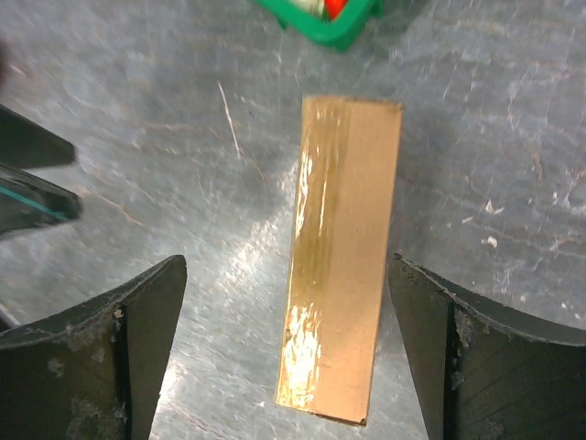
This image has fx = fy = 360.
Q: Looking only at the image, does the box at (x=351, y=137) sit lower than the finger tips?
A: no
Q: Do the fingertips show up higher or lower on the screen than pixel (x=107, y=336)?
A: higher
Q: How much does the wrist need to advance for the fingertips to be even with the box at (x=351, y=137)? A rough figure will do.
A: 0.08 metres
